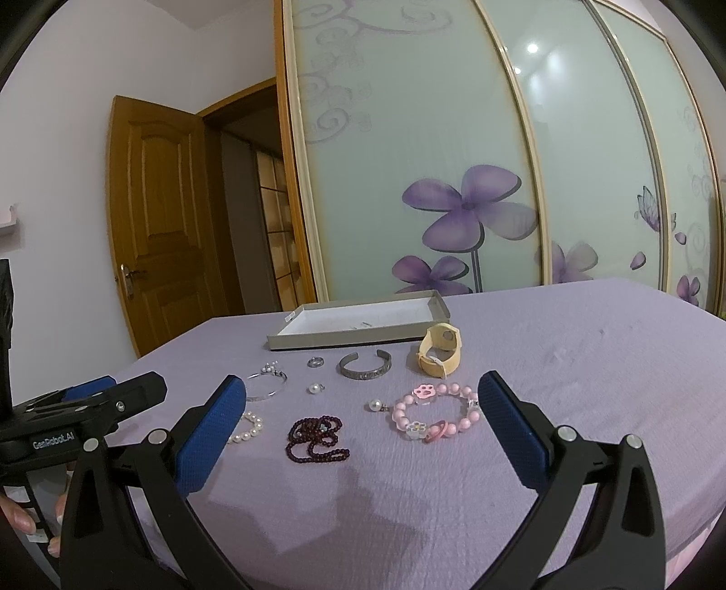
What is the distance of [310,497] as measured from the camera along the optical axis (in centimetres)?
17.2

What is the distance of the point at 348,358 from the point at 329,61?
108.3 centimetres

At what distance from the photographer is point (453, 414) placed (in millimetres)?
241

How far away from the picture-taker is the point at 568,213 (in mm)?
873

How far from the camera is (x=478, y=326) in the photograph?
43.3 cm

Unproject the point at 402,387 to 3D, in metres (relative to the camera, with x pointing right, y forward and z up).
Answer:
(0.045, 0.307, -0.103)

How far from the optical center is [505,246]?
2.940 ft

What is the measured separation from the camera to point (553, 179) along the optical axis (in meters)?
0.847

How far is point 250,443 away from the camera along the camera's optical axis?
241 mm

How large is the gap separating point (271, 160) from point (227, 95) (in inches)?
48.72

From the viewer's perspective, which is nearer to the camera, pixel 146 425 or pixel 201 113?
pixel 146 425

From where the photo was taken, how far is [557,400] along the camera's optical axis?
0.216m

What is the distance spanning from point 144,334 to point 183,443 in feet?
5.097

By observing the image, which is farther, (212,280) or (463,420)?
(212,280)

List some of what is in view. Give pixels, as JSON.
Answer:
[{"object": "pink bead bracelet", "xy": [432, 411]}]

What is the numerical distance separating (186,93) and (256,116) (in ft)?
2.085

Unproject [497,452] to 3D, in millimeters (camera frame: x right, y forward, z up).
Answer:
(106, 179, -123)

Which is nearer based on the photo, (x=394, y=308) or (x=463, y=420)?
(x=463, y=420)
